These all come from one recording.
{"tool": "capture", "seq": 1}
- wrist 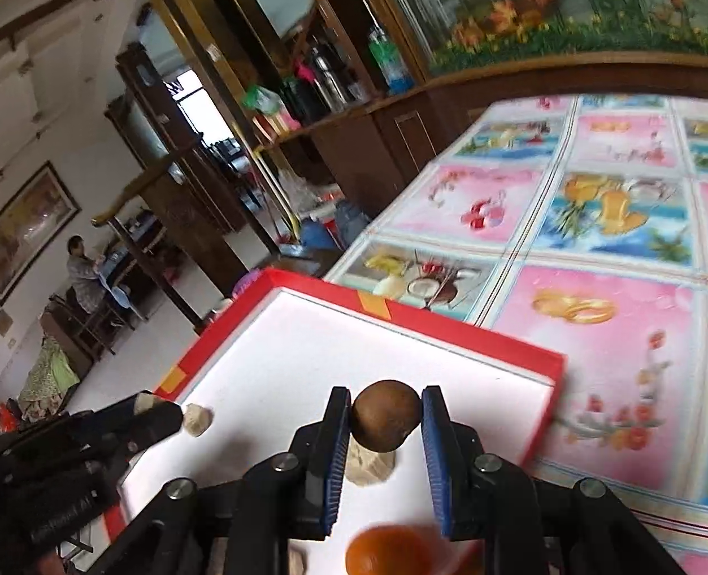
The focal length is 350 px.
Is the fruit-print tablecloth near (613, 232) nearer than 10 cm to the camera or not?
nope
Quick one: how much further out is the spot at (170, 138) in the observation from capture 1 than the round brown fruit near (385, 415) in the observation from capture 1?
approximately 288.3 cm
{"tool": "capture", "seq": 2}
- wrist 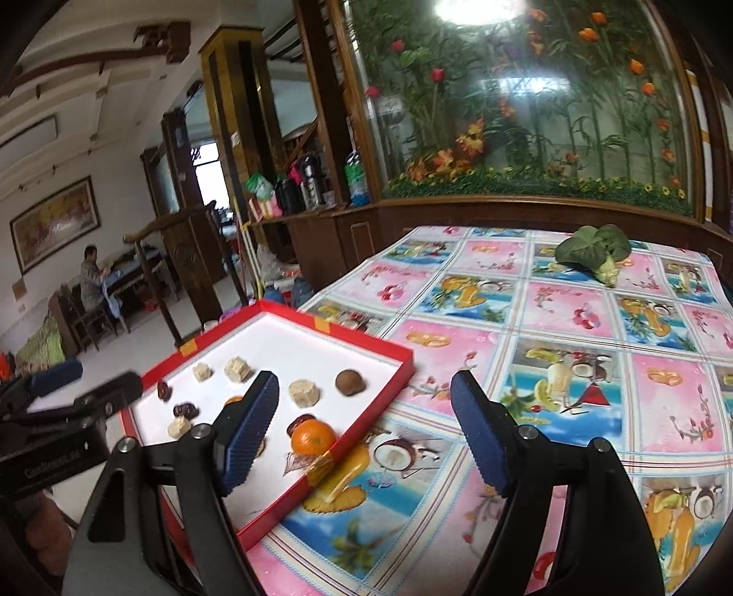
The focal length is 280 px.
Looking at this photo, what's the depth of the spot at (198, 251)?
approximately 106.4 cm
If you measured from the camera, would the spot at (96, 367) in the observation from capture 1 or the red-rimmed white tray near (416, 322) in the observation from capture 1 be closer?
the red-rimmed white tray near (416, 322) in the observation from capture 1
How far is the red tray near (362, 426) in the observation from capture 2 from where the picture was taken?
approximately 20.9 cm
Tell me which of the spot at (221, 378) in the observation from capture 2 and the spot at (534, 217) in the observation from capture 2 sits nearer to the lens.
the spot at (221, 378) in the observation from capture 2
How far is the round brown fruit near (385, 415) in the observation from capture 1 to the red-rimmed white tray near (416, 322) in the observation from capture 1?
approximately 10.1 cm
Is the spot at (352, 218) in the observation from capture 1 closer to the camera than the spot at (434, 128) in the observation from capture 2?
nope
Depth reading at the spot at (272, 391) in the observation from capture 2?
approximately 10.3 cm
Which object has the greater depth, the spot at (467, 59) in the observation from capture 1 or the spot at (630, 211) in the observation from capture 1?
the spot at (467, 59) in the observation from capture 1
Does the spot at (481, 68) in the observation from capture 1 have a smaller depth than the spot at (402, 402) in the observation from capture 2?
nope
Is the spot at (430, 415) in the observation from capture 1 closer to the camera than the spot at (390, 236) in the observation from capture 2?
yep
